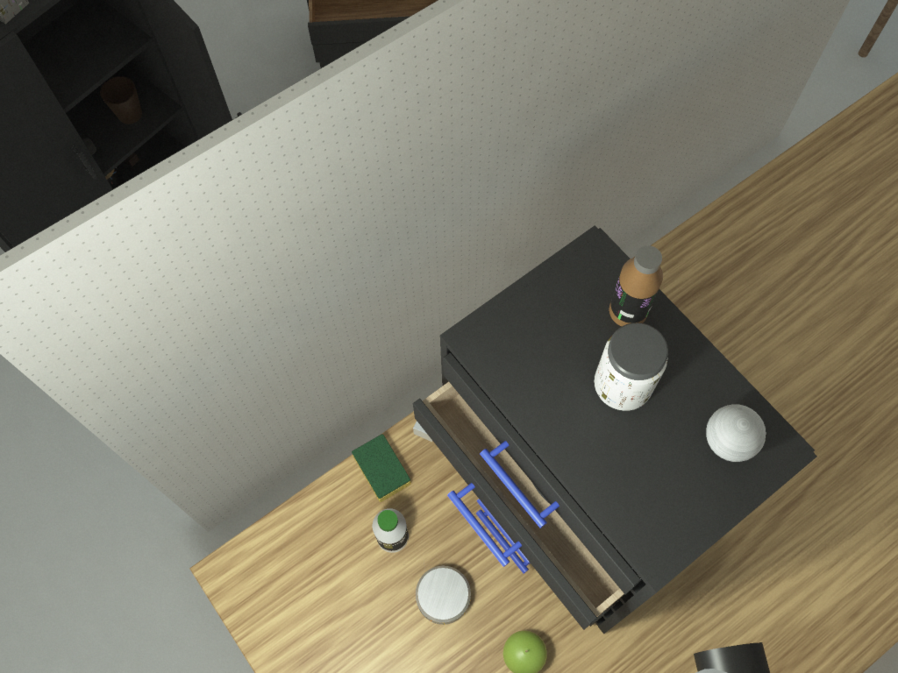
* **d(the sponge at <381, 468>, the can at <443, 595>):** 0.22 m
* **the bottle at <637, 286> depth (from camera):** 1.10 m
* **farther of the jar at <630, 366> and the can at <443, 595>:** the can
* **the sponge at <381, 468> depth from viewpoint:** 1.54 m
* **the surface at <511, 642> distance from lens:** 1.41 m
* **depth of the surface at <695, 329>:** 1.20 m
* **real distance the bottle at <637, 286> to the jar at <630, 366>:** 0.10 m
